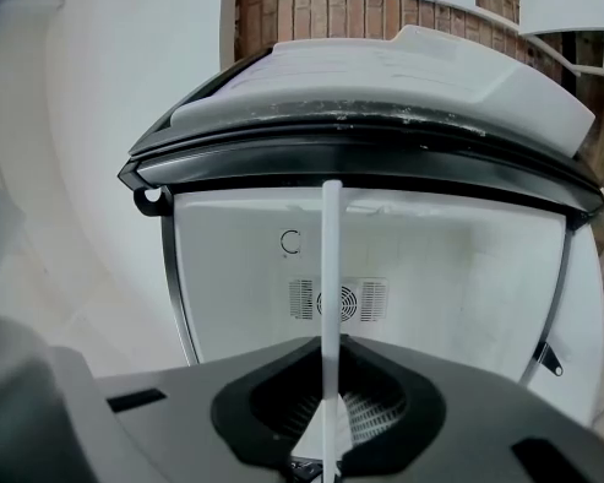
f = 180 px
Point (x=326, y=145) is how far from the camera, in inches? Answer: 3.7 inches
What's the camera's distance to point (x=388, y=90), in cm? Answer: 8.6 centimeters
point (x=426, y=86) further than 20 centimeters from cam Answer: no
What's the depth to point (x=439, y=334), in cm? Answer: 30.8 centimeters
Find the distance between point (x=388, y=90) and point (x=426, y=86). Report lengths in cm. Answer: 3.0 centimeters
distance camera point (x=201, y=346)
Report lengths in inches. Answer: 7.3 inches
